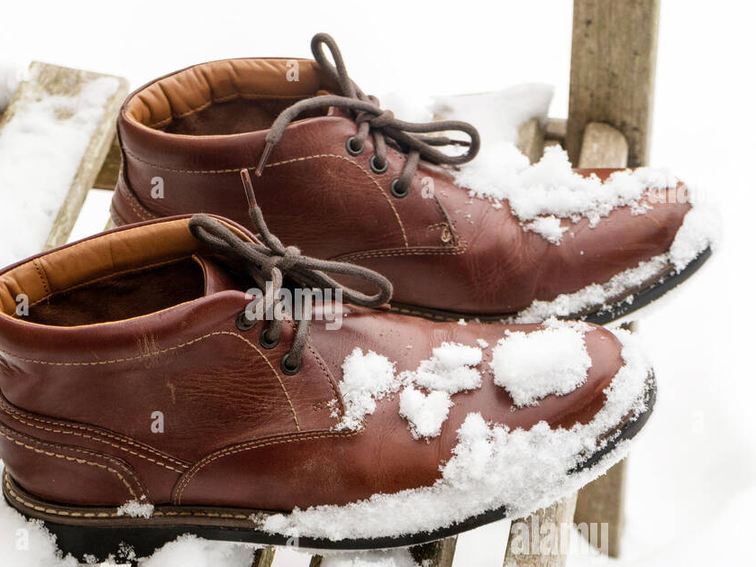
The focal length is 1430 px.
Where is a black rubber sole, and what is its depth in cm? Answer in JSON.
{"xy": [206, 521], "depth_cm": 62.1}
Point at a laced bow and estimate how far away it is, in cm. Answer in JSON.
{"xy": [374, 123], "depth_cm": 69.6}
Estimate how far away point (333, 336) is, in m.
0.616
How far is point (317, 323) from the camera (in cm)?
61.5
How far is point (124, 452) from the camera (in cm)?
60.5
